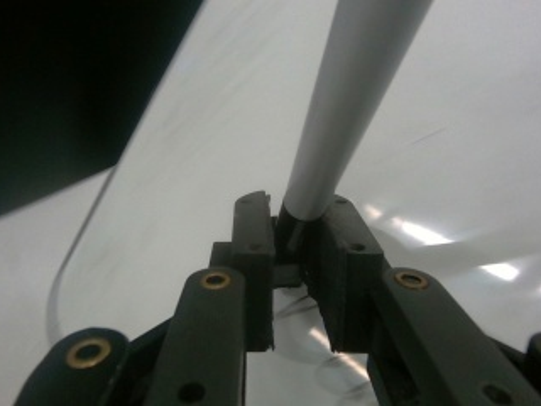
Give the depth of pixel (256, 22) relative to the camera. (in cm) approx. 18.4 cm
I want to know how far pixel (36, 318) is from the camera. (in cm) approx. 25.3 cm
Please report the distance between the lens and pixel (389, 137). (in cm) approx. 12.0 cm
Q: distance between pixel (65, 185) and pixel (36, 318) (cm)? approx. 16.8 cm
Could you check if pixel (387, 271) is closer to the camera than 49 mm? no
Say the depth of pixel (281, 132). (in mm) approx. 149 mm
